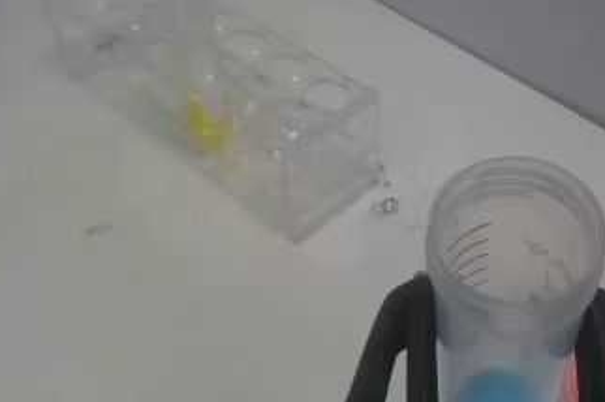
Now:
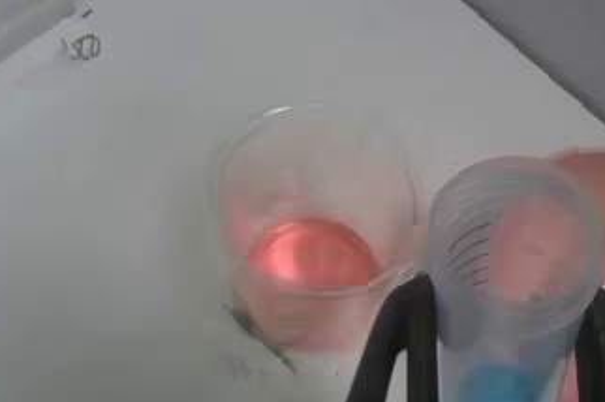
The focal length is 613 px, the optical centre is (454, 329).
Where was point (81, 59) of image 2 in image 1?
[387, 214]
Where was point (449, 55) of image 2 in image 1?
out of view
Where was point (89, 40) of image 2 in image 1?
[390, 201]
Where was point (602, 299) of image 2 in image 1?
on the gripper
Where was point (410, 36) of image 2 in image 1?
out of view
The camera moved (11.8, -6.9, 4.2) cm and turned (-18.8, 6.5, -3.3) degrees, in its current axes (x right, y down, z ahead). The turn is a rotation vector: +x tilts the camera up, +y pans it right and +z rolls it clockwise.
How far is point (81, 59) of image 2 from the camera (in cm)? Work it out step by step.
In image 1: (387, 214)
Lens distortion: small
Without the rotation = (387, 214) rotated by (18.8, -6.5, 3.3) degrees = (315, -29)
Parallax in x = 315 - 81 = 234 px
Pixels from centre = 315 - 454 = -139 px
Depth = (focal length * move right - pixels from centre * move ahead) / parallax = (613 * 11.8 - (-139) * 4.2) / 234 = (7233.4 - (-583.8)) / 234 = 7817.2 / 234 = 33.4 cm
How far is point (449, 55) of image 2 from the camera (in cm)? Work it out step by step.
In image 1: out of view, so can't triangulate
Estimated depth ≈ 38.5 cm
